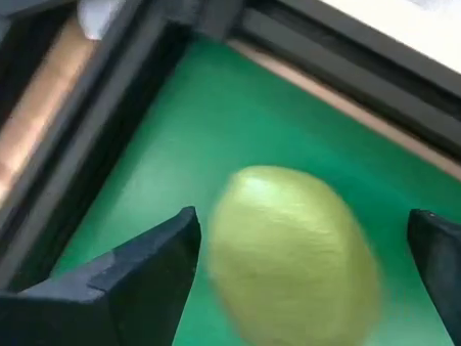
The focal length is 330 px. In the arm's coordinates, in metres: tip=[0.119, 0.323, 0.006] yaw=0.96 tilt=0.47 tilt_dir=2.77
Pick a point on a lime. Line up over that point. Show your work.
Lime: at (288, 253)
Going straight down, the gripper lands at: (306, 222)
Offset right in the image ~ -0.004 m
Offset up in the image ~ -0.006 m
Image right, in the arm's axes = (cos(yaw), sin(yaw)) = (cos(0.96), sin(0.96)) = (0.574, 0.819)
Image up, in the arm's axes = (-sin(yaw), cos(yaw)) = (-0.819, 0.574)
Move = offset right * image right + offset up * image up = -0.004 * (0.574, 0.819) + (-0.006) * (-0.819, 0.574) = (0.003, -0.007) m
Target = tip + move = (0.119, 0.323) + (0.003, -0.007) = (0.122, 0.316) m
Distance to move = sqrt(0.003**2 + (-0.007)**2) = 0.008 m
Already lined up (within 0.02 m)? 0.008 < 0.02, so yes
